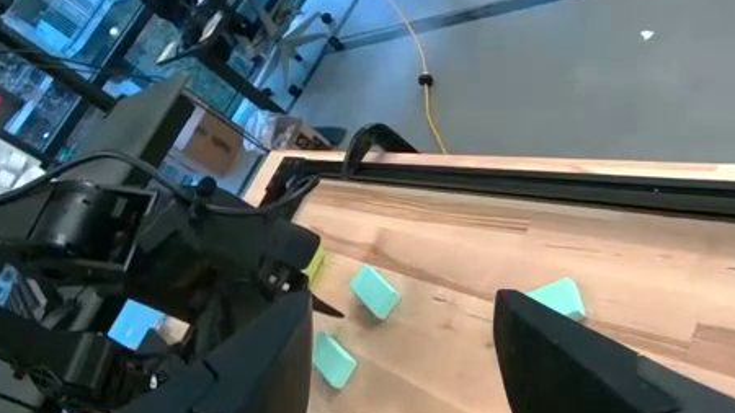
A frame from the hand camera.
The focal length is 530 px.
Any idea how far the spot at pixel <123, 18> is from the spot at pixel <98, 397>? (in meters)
around 3.3 m

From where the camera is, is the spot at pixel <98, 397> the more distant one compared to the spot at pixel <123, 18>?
no

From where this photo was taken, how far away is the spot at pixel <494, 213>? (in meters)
around 0.5 m

